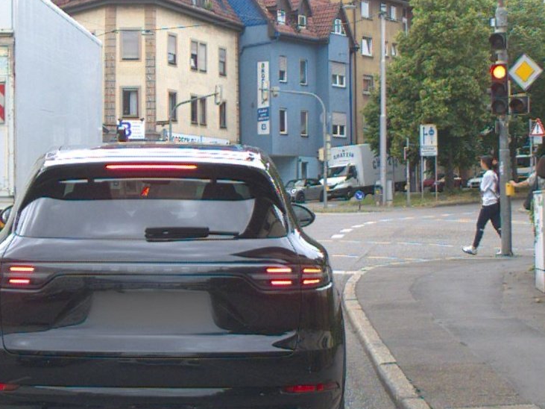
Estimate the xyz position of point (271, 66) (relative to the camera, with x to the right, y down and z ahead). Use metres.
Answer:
(-0.05, -8.52, 78.34)

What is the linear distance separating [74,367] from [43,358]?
16 cm

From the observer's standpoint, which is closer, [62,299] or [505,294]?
[62,299]

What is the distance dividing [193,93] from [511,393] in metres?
66.1

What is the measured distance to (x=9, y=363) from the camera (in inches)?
217

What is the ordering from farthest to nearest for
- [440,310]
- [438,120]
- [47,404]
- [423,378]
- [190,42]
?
[190,42], [438,120], [440,310], [423,378], [47,404]

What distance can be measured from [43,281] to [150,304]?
0.51 metres

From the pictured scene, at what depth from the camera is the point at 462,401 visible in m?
7.80

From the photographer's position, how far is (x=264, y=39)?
78.6 meters

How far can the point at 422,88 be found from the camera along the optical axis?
65.7 metres

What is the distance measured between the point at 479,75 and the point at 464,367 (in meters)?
58.0

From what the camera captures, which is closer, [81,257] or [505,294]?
[81,257]

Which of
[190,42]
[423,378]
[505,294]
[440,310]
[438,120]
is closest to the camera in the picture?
[423,378]

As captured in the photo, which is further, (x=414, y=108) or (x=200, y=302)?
(x=414, y=108)

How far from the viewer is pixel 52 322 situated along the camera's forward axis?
5500 mm

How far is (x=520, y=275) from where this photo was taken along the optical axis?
50.6 ft

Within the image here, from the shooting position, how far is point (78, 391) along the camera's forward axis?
18.2 feet

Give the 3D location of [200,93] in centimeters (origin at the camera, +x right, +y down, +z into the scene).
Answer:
(-443, -652, 7417)

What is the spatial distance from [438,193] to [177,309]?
64960 mm

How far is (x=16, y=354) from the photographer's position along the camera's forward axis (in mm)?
5512

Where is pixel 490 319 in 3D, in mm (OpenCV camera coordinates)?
(1981, 1001, 11356)

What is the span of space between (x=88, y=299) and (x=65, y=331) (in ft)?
0.63

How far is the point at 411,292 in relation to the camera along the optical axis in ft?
46.4
